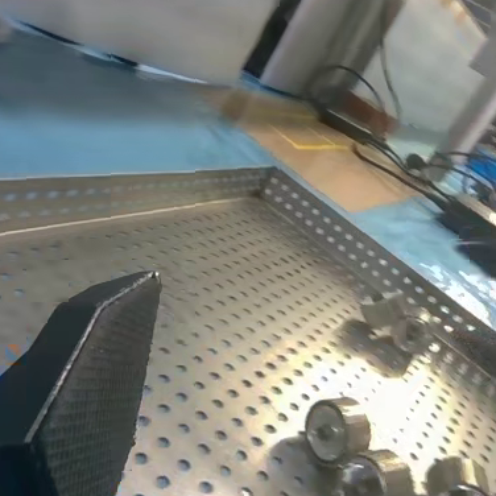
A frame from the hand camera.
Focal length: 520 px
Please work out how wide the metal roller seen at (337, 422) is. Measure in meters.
Maybe 0.032 m.
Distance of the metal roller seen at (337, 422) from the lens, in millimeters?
Roughly 266 mm from the viewpoint.
